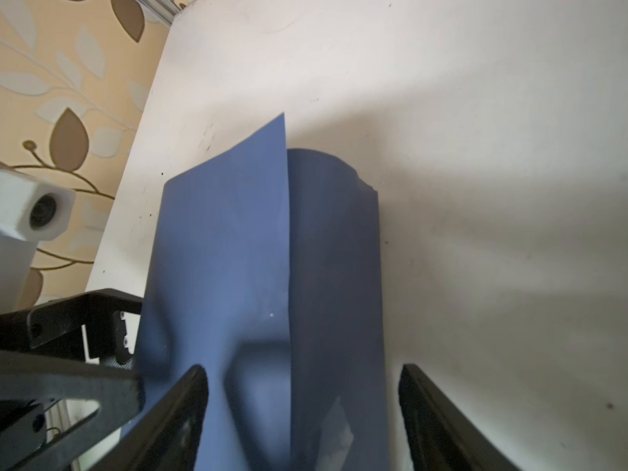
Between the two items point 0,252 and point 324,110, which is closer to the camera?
point 0,252

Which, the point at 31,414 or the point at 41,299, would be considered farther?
the point at 41,299

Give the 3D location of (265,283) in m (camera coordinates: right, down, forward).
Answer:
(-0.019, 0.017, 0.103)

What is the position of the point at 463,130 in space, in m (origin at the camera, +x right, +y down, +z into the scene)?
(0.080, -0.053, 0.144)

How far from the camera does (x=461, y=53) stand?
0.501 ft

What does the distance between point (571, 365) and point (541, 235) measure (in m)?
0.05

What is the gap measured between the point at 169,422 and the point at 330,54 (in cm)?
24.7

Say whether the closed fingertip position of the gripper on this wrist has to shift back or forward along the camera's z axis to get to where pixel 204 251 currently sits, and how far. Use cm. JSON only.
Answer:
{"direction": "forward", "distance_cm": 3.1}

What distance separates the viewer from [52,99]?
0.47 m

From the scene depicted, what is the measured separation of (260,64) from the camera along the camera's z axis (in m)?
0.28

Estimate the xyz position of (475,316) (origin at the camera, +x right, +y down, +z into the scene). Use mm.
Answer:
(75, 35, 127)

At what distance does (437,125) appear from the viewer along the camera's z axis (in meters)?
0.15

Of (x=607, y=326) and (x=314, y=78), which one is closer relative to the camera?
(x=607, y=326)

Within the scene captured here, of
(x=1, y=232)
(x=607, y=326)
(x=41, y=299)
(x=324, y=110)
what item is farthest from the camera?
(x=41, y=299)

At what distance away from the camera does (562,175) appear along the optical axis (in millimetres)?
117

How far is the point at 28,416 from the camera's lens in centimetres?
13.4

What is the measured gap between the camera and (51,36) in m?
0.45

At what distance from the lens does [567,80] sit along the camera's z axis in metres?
0.12

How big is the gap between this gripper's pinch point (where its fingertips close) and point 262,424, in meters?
0.02

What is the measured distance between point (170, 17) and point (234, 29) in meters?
0.36

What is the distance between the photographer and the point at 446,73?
15.5 cm

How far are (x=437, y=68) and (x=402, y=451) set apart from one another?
0.18 meters

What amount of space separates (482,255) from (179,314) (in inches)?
5.94

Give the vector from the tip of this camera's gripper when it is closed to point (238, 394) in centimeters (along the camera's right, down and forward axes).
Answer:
(-2.5, 0.9, 0.6)

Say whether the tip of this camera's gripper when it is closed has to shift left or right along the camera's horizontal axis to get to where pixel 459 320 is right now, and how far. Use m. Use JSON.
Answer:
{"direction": "right", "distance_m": 0.074}

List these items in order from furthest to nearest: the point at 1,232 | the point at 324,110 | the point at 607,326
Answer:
the point at 324,110
the point at 1,232
the point at 607,326

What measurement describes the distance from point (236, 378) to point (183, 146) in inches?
13.63
